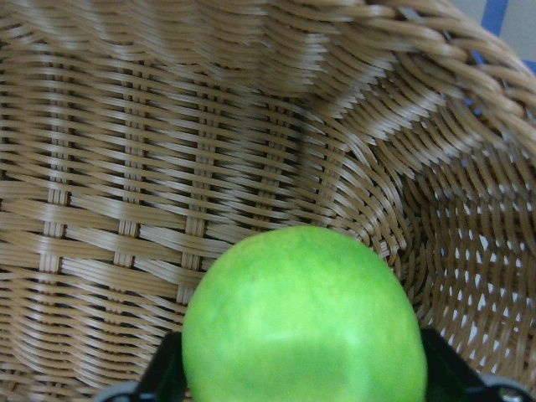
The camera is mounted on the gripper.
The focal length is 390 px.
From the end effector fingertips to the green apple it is 2 inches.
